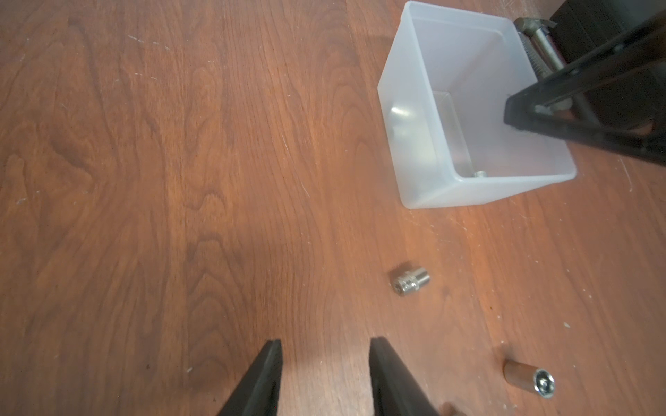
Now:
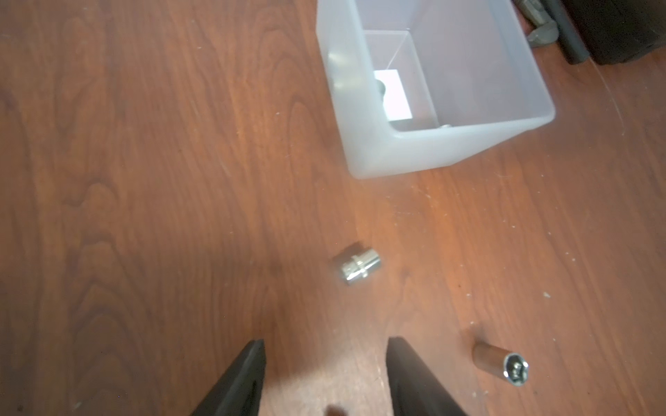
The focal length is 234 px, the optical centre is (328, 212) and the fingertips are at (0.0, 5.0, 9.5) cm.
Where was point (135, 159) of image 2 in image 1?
[239, 177]
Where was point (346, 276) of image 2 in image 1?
[402, 288]
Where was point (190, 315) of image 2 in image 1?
[275, 307]
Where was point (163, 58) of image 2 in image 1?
[262, 102]
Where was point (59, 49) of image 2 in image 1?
[189, 90]
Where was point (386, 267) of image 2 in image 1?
[430, 284]
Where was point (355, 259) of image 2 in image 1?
[408, 274]
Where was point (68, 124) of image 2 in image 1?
[193, 146]
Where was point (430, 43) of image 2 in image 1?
[469, 104]
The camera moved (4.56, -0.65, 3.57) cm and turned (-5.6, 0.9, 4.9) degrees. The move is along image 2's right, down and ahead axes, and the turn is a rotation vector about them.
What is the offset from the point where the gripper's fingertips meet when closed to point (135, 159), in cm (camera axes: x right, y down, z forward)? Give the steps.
Match in image 1: (239, 177)
Lens distortion: small
Corrected for the turn = (239, 177) rotated by (5.6, -0.9, -4.9) degrees = (229, 161)
Parallax in x = 229 - 135 = 94 px
Pixels from centre = 229 - 328 = -99 px
Depth = (focal length · move right - pixels from centre · move ahead) / parallax = (234 · 4.56 - (-99) · 3.57) / 94 = (1067.04 - (-353.43)) / 94 = 1420.47 / 94 = 15.1 cm
Right of the camera ≈ -12.5 cm
Down from the camera ≈ -3.2 cm
From the fingertips = (right, down, depth) - fingertips = (-12.5, -3.2, 15.1) - (0.0, 5.0, 9.5) = (-12.5, -8.2, 5.6) cm
Between the fingers? no
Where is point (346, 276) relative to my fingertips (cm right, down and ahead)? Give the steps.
Match in image 1: (402, 288)
Lens distortion: small
Corrected for the turn = (402, 288) rotated by (5.6, -0.9, -4.9) degrees = (401, 257)
Parallax in x = 401 - 346 = 55 px
Pixels from centre = 401 - 328 = 73 px
Depth = (focal length · move right - pixels from centre · move ahead) / parallax = (234 · 4.56 - 73 · 3.57) / 55 = (1067.04 - 260.61) / 55 = 806.43 / 55 = 14.7 cm
Right of the camera ≈ 1.2 cm
Down from the camera ≈ 3.8 cm
From the fingertips = (right, down, depth) - fingertips = (1.2, 3.8, 14.7) - (0.0, 5.0, 9.5) = (1.2, -1.2, 5.2) cm
Between the fingers? no
